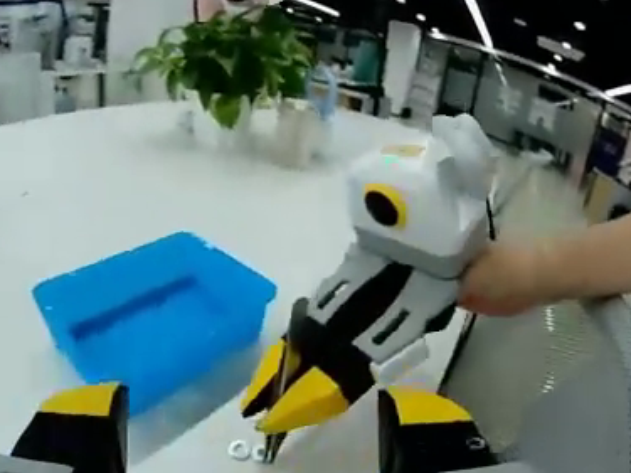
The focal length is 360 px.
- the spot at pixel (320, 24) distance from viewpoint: 414.7 cm
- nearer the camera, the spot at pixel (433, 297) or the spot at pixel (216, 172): the spot at pixel (433, 297)
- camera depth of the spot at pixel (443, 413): 9.1 cm
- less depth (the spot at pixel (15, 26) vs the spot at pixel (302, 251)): the spot at pixel (302, 251)
